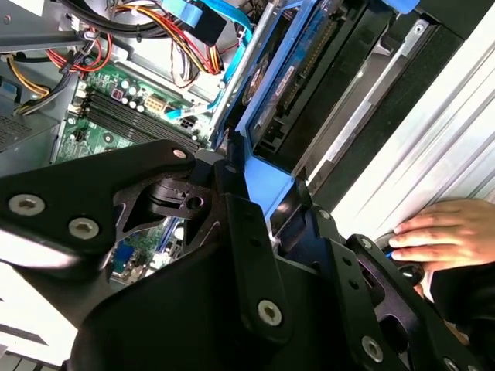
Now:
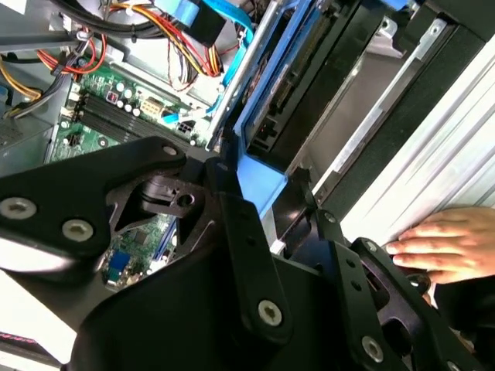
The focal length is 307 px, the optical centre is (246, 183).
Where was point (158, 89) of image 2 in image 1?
[161, 86]
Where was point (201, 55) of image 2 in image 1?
[202, 53]
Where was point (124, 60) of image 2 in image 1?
[128, 59]
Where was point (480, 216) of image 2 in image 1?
[474, 206]
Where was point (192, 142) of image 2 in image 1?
[194, 137]
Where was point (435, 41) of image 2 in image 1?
[418, 39]
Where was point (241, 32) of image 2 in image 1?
[241, 32]
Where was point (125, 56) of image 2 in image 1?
[129, 54]
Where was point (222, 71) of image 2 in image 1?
[222, 69]
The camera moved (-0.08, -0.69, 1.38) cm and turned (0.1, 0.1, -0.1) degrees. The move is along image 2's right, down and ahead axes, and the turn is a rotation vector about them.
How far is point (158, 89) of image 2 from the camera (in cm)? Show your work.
Same point in image 1: (161, 86)
Lens distortion: small
Corrected for the turn = (161, 86) rotated by (-0.1, -0.1, 0.1) degrees = (161, 86)
Disparity in x = 161 - 158 = 3 px, too small to triangulate
Depth ≈ 32.4 cm
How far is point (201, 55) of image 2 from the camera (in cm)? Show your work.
Same point in image 1: (202, 53)
Lens distortion: small
Corrected for the turn = (202, 53) rotated by (-0.1, -0.1, 0.1) degrees = (202, 54)
Disparity in x = 202 - 201 = 1 px, too small to triangulate
Depth ≈ 26.2 cm
